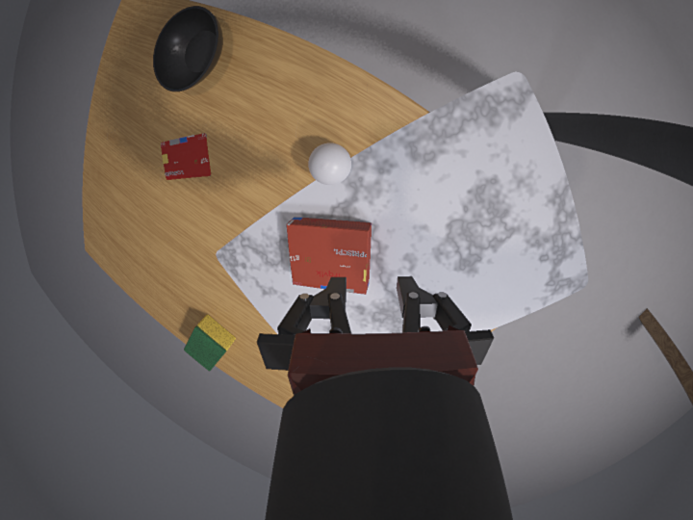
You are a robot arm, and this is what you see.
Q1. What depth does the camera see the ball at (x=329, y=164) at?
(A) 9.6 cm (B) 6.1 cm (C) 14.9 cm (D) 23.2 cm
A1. (D)

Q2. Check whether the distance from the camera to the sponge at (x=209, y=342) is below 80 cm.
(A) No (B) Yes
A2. (B)

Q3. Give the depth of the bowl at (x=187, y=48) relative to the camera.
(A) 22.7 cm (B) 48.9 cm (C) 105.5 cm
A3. (A)

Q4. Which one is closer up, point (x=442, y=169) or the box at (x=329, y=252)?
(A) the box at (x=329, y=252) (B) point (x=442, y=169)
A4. (B)

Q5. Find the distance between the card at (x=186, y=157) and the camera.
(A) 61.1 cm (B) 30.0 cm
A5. (B)

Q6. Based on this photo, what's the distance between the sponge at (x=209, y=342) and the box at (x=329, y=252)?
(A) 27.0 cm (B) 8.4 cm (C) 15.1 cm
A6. (A)

